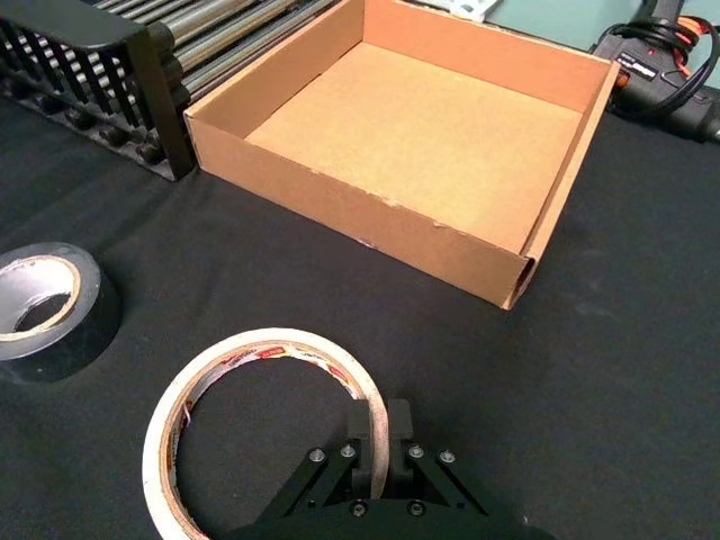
> How far does the camera sit from the spot at (416, 38)? Reply in plain English.
The spot at (416, 38) sits 34.7 centimetres from the camera.
> Is the spot at (129, 179) nearer to the camera than the spot at (255, 272), or the other way round? Reply in plain English.
Depth-wise, of the spot at (255, 272) and the spot at (129, 179), the nearer is the spot at (255, 272).
> How far is the spot at (86, 231) from me, looking through this camera? Reply in plain English.
In this image, the depth of the spot at (86, 231) is roughly 23.9 centimetres.
